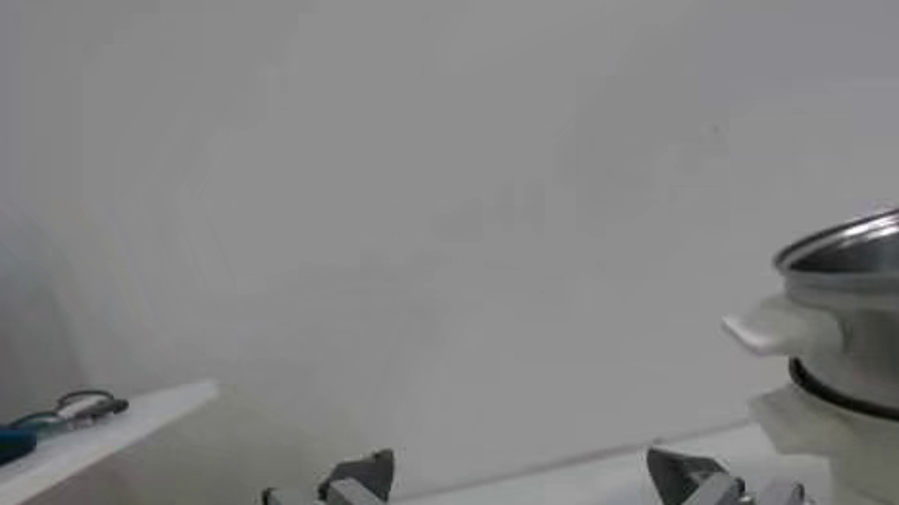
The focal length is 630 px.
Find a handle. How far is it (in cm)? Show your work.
Location: (780, 330)
Opposite edges: (724, 325), (840, 325)
Size in the image = 840 - 724 = 116 px
Actual size: about 6.7 cm
Distance from the camera = focal length * actual size / size in the image = 630 * 6.7 / 116 = 36.4 cm
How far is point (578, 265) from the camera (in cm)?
70.1
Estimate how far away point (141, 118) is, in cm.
72.5
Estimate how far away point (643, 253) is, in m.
0.692
